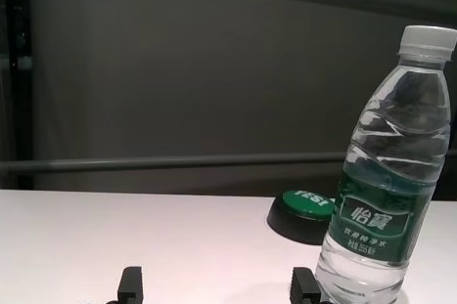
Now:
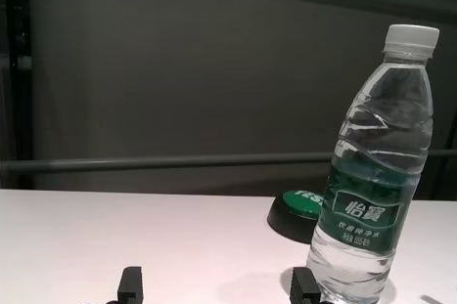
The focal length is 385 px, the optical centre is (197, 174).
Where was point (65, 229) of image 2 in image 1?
[67, 233]
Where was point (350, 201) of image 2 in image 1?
[356, 207]
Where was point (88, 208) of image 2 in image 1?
[90, 212]
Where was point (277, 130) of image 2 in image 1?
[278, 130]
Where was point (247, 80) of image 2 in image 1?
[248, 80]
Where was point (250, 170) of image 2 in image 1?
[250, 171]
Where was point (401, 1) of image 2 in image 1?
[404, 2]
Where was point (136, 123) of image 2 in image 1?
[136, 123]
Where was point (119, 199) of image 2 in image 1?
[121, 202]
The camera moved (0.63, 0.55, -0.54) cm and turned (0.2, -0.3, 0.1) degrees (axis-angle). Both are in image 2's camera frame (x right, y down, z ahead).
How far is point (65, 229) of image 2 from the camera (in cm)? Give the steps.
Same point in image 1: (67, 233)
Lens distortion: small
Without the rotation = (67, 233) rotated by (-0.2, 0.3, -0.1) degrees = (69, 234)
Disparity in y = 234 − 229 = 5 px, too small to triangulate
Depth by eye ≈ 39.9 cm
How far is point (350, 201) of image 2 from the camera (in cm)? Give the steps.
Same point in image 1: (356, 207)
Lens distortion: small
Without the rotation = (356, 207) rotated by (-0.2, 0.3, -0.1) degrees = (358, 208)
Disparity in x = 358 − 350 = 8 px, too small to triangulate
Depth by eye ≈ 27.5 cm
